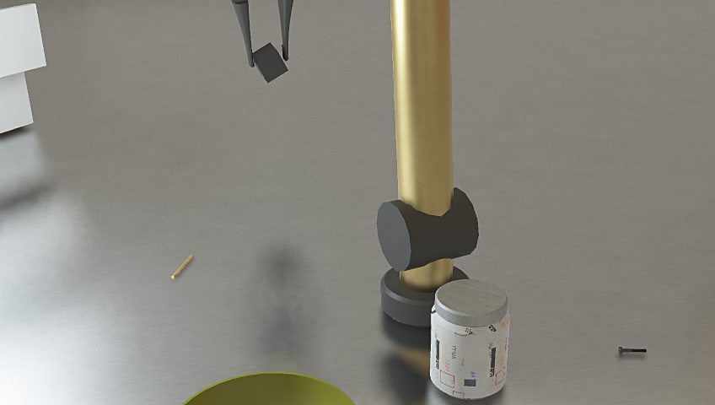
**What distance is the jar located at [470, 338] from the camera at? Measure in cm.**
Approximately 78.8 centimeters.

**What distance is the spot at pixel [403, 292] from the camera at? Measure in cm.**
Approximately 95.2 centimeters.

**What distance is the cube located at [269, 62] from the camera at? Measure in cm.**
Approximately 131.8 centimeters.

**What distance is the spot at pixel [454, 240] from the camera at? Measure in cm.**
Approximately 92.3 centimeters.

